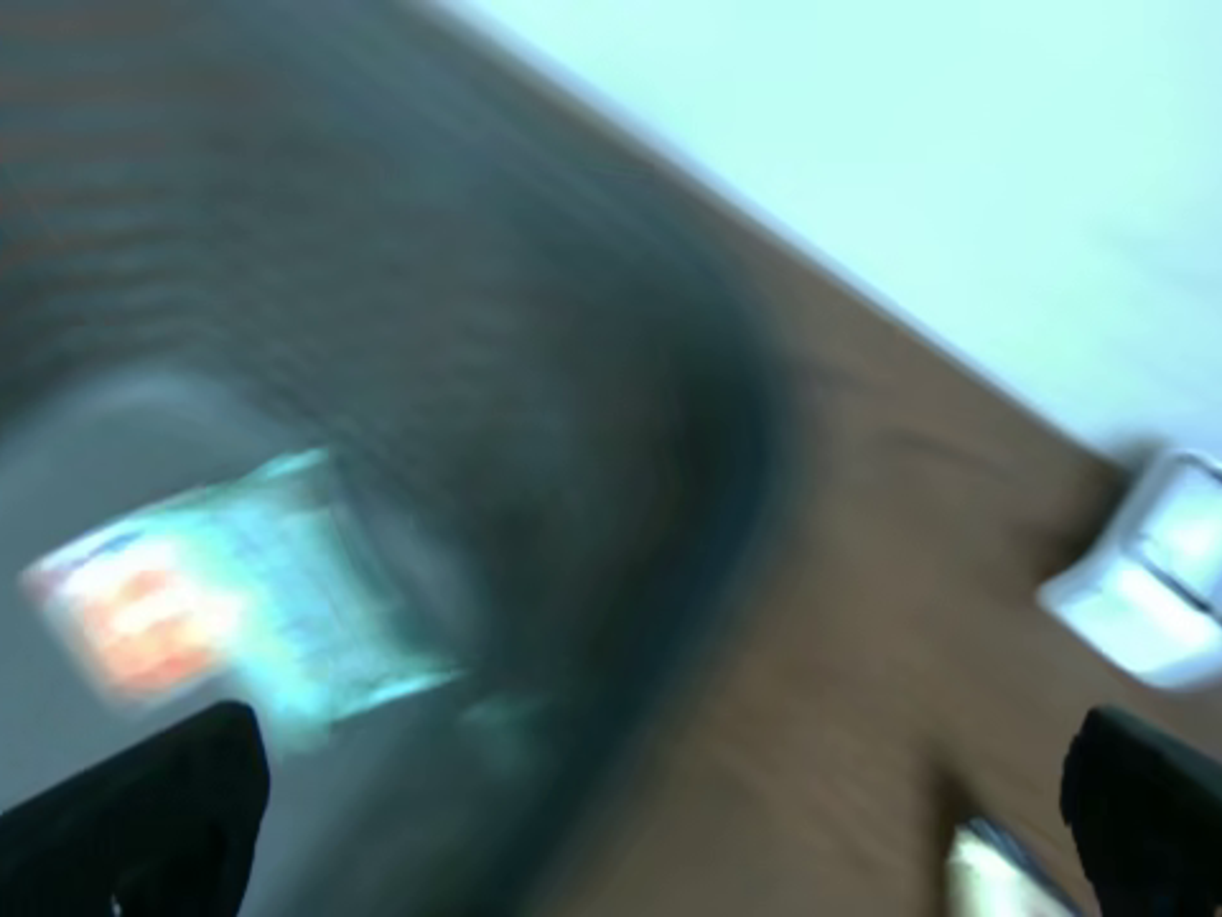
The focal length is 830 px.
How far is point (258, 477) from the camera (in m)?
0.40
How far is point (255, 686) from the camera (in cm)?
35.8
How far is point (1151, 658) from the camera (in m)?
0.51
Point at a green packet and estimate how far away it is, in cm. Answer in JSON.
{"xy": [227, 587], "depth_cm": 37.4}
